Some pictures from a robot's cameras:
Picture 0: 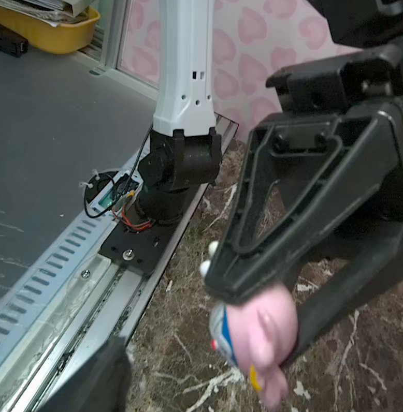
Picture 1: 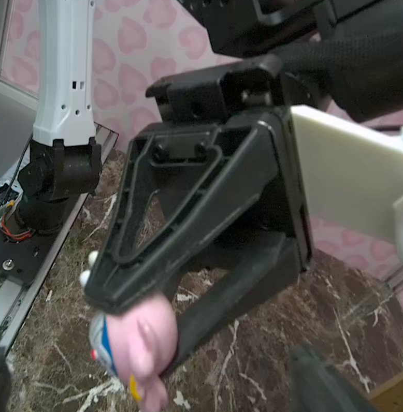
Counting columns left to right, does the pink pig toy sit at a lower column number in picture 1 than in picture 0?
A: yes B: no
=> A
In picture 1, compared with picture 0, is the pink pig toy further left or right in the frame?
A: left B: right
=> A
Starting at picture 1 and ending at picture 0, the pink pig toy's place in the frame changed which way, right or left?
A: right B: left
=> A
